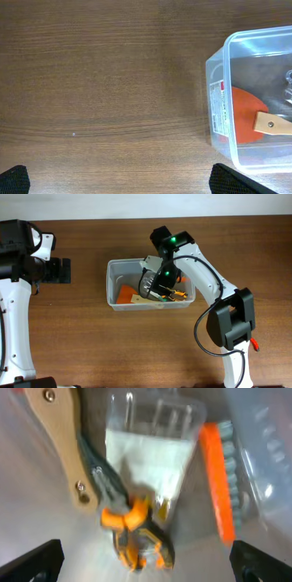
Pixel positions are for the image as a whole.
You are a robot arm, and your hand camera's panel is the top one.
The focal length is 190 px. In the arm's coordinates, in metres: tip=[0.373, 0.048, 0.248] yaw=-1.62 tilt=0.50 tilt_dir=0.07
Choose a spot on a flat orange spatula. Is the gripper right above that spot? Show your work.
Flat orange spatula: pixel (246, 115)
Where the gripper would land: (129, 130)
Offset right in the picture ≈ 0.202 m
Offset up in the picture ≈ 0.029 m
Picture right, in the arm's axes = (cos(yaw), sin(yaw)) = (cos(-1.62), sin(-1.62)) = (-0.049, -0.999)
Picture up, in the arm's axes = (-sin(yaw), cos(yaw)) = (0.999, -0.049)
Move = offset right × picture right + offset up × picture up = 0.202 × (-0.049, -0.999) + 0.029 × (0.999, -0.049) = (0.019, -0.203) m
Goal = tip + move = (0.373, 0.048) + (0.019, -0.203) = (0.392, -0.155) m
Length of the move = √(0.019² + (-0.203)²) = 0.204 m
Lined up (within 0.02 m)? 0.204 ≥ 0.02, so no
